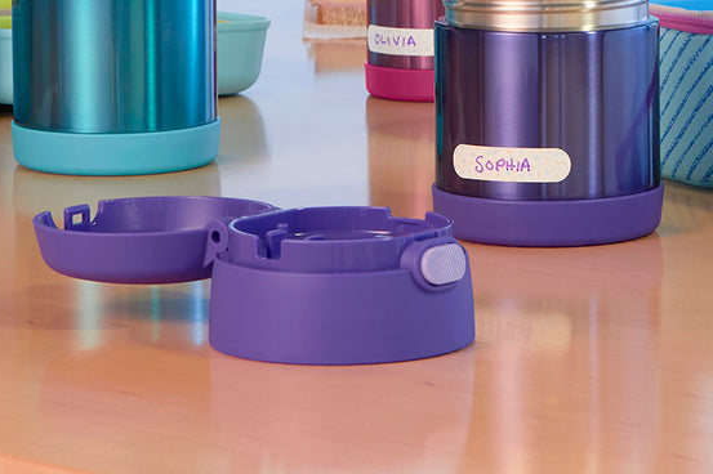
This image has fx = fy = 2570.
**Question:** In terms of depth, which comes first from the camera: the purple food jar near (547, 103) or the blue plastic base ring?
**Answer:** the purple food jar

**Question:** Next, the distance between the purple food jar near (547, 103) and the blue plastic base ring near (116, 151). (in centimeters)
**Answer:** roughly 23.9cm

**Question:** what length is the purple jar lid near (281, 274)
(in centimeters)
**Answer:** roughly 15.8cm

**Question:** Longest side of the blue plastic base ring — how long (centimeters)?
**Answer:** roughly 9.2cm

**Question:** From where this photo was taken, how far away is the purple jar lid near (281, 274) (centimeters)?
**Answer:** roughly 90.3cm

